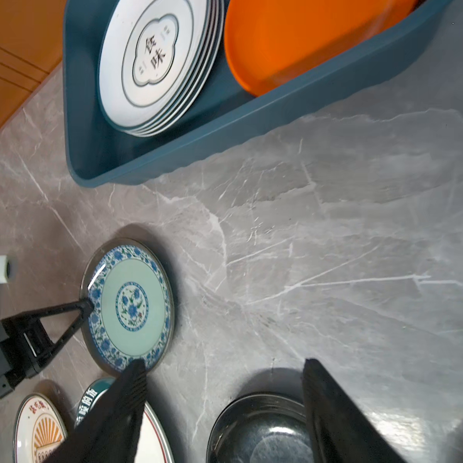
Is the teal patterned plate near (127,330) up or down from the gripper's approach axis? down
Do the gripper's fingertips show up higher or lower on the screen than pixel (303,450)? Higher
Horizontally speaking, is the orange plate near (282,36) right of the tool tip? Yes
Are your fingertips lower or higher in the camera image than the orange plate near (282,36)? Lower
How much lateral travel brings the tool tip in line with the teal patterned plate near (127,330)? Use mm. left by 112
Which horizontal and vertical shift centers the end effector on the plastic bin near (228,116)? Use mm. right by 6, then up by 69
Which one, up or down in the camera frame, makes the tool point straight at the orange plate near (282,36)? up
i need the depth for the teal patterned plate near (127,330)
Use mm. 314
